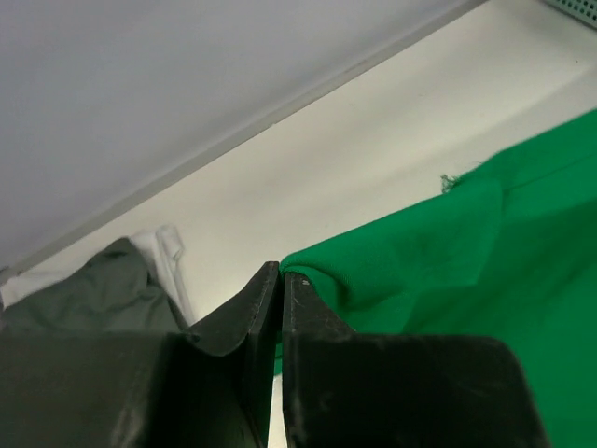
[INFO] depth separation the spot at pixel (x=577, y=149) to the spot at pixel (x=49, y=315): 10 centimeters
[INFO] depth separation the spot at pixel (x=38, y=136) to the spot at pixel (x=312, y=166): 10 centimeters
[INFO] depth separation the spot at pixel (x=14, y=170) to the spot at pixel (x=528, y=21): 14 centimeters
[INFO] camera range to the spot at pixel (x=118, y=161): 50 centimeters
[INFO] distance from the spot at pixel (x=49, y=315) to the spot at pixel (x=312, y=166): 37 centimeters
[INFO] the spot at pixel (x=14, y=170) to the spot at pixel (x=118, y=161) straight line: 12 centimeters
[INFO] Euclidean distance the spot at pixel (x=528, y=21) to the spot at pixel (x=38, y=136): 72 centimeters
